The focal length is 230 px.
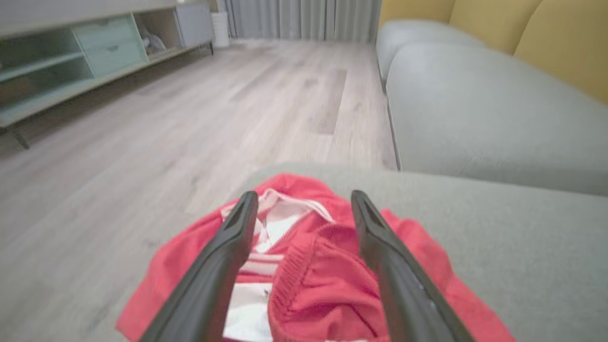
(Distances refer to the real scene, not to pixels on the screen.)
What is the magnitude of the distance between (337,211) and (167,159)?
1.035m

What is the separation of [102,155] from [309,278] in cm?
134.3

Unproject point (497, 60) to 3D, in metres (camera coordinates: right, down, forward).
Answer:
(0.796, -0.500, 0.920)

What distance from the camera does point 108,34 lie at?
1.404 meters

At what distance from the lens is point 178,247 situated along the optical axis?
0.204 metres

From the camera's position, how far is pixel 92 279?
617 mm

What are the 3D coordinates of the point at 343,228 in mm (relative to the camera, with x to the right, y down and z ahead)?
(35, 42, 207)

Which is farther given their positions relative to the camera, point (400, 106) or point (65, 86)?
point (65, 86)

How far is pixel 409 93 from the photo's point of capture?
2.778 ft

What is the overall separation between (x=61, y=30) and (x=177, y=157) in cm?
110.2

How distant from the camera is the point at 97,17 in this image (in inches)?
51.50

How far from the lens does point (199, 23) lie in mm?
2190

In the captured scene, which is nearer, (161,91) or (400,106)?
(400,106)

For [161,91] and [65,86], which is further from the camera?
[161,91]

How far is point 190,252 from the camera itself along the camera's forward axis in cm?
20.5

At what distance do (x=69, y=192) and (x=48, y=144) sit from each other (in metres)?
0.548

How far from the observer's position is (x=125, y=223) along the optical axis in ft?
2.514
